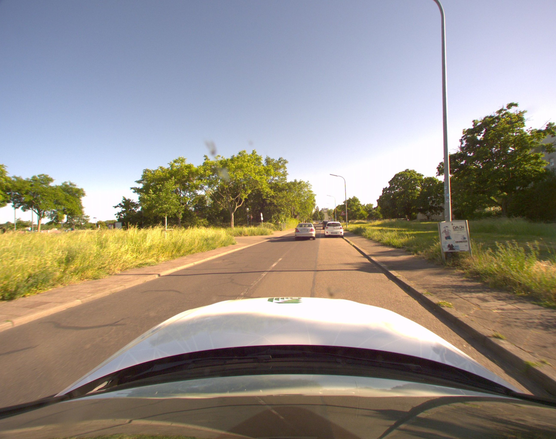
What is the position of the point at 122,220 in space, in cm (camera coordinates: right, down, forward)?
(-2756, 46, 3605)

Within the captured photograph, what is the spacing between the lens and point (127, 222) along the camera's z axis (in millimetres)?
35803

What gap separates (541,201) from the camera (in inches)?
1036

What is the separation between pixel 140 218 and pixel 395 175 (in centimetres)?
6823

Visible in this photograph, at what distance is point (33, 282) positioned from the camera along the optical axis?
4827mm

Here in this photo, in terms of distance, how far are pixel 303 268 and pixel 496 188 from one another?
23.9 meters

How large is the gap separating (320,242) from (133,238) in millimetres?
11355

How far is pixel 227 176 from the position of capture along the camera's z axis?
960 inches

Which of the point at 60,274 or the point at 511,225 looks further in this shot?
the point at 511,225

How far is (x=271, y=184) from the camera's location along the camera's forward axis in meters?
39.4

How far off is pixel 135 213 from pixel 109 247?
1562 inches

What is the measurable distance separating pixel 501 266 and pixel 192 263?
9.29 metres

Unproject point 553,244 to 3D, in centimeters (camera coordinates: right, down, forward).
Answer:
(1048, 100, 801)

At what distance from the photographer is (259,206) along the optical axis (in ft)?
121

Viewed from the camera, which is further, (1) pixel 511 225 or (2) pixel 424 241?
(1) pixel 511 225

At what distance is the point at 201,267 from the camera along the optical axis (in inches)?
308

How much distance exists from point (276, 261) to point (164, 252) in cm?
527

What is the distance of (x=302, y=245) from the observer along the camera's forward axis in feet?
44.1

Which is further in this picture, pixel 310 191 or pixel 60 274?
pixel 310 191

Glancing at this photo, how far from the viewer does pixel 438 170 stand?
2503cm

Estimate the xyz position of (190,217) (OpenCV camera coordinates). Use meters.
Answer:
(-17.45, -0.23, 39.64)

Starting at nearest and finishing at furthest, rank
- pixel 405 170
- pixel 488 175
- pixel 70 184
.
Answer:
pixel 488 175
pixel 70 184
pixel 405 170

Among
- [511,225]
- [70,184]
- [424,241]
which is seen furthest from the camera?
[70,184]
